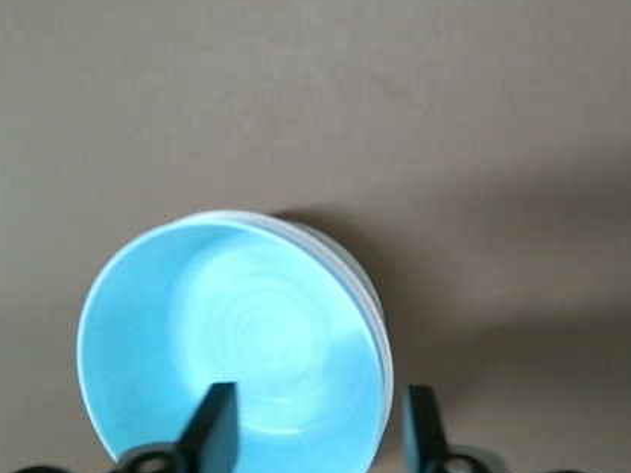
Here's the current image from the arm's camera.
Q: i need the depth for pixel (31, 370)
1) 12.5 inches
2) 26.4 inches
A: 1
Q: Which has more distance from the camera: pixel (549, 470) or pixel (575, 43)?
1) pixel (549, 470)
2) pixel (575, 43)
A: 1
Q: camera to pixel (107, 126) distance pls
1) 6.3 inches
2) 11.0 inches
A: 2
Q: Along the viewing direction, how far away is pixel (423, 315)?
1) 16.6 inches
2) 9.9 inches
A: 2
